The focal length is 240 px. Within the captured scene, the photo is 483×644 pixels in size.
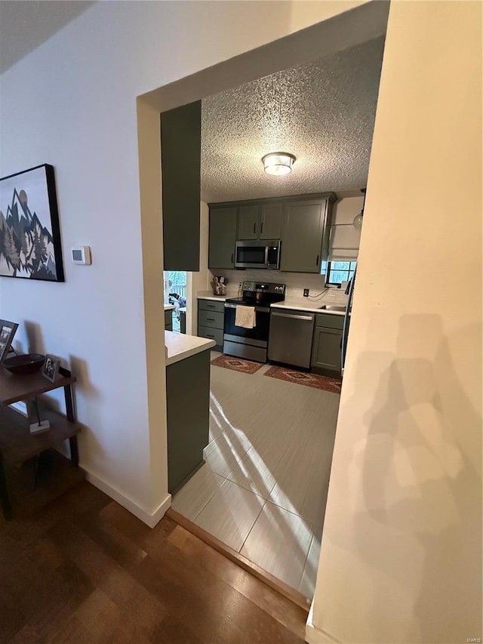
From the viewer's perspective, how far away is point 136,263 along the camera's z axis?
1.06 meters

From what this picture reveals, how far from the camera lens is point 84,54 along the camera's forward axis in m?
1.05

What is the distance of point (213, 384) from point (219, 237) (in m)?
2.36

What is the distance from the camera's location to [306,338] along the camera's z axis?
3326 mm

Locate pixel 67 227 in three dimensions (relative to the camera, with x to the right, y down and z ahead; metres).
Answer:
(-0.91, -0.49, 1.27)

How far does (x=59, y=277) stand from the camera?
52.5 inches

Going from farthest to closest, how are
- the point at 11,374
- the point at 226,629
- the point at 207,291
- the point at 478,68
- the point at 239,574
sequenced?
1. the point at 207,291
2. the point at 11,374
3. the point at 239,574
4. the point at 226,629
5. the point at 478,68

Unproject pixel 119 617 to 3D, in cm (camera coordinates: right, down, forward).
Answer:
(-49, 118, 97)

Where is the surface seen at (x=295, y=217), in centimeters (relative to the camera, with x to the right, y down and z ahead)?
(75, -146, 340)

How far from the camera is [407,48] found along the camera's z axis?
0.56 meters

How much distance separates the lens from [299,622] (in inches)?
38.5

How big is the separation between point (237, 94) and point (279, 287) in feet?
8.73

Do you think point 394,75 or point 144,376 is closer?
point 394,75

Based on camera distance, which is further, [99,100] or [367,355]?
[99,100]

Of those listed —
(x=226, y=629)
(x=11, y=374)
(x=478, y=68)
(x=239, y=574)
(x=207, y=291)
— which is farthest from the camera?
(x=207, y=291)

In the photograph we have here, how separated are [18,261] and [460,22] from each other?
2143 mm

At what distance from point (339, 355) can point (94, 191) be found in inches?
115

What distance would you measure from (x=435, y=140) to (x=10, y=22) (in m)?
1.78

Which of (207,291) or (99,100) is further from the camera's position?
(207,291)

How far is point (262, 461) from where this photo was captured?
1.80 meters

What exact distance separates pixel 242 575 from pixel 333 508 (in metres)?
0.69

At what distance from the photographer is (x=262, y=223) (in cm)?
361

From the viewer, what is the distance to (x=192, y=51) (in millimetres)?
796
